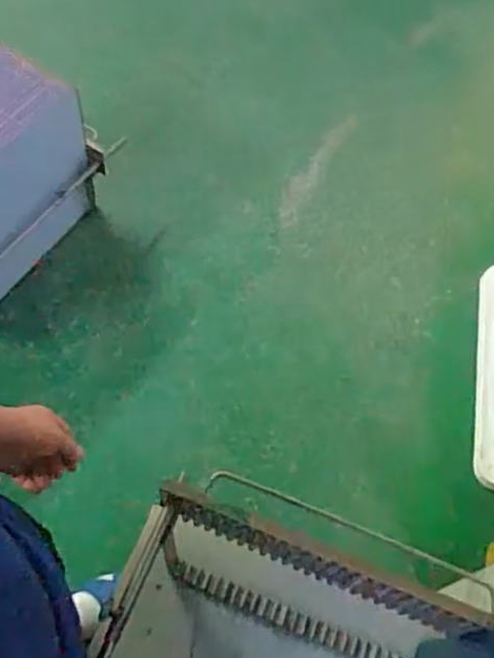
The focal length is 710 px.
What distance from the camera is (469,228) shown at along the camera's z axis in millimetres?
2010

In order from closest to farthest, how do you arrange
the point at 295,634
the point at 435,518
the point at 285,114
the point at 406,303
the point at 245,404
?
the point at 295,634
the point at 435,518
the point at 245,404
the point at 406,303
the point at 285,114

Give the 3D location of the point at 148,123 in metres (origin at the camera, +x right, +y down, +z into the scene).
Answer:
(-0.305, -0.638, 2.184)

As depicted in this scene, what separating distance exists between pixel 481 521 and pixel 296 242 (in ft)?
2.809

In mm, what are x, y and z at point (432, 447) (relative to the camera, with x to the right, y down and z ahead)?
(441, 283, 1697)

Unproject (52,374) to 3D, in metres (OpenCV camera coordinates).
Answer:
(-0.487, 0.113, 1.745)

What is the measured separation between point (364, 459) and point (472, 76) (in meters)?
1.291

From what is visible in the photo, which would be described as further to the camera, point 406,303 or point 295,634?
point 406,303

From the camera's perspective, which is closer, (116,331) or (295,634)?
(295,634)

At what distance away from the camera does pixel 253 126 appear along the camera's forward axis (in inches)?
85.90

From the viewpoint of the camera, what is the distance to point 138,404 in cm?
170.7

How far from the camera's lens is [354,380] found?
180.5cm

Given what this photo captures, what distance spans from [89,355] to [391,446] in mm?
777

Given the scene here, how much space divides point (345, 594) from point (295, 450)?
738mm

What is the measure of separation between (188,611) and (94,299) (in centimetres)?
104.4

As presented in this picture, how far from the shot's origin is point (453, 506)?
1.594 metres

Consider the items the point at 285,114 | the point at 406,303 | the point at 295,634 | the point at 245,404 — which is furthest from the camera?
the point at 285,114

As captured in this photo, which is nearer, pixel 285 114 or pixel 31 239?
pixel 31 239

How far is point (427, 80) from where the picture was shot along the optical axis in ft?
7.352

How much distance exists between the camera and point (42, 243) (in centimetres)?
174.0

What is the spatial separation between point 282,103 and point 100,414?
1172 mm

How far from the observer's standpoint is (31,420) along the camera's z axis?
0.745m

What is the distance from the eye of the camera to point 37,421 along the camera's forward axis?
75.1 centimetres
